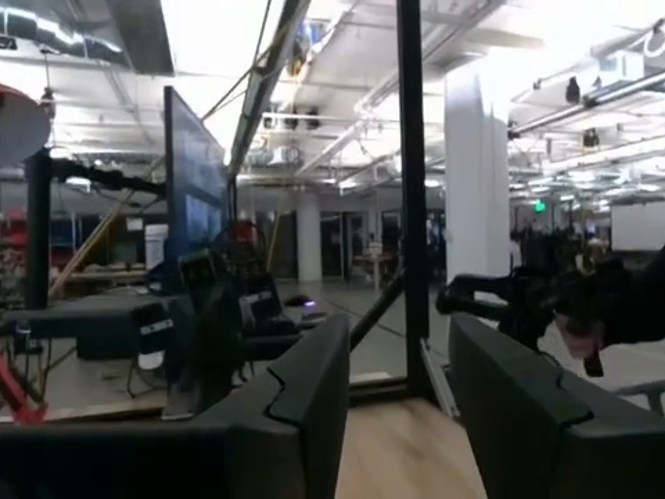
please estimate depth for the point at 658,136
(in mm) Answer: 3939
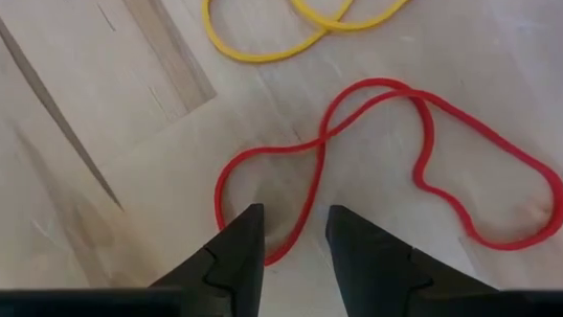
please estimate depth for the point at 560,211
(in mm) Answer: 91
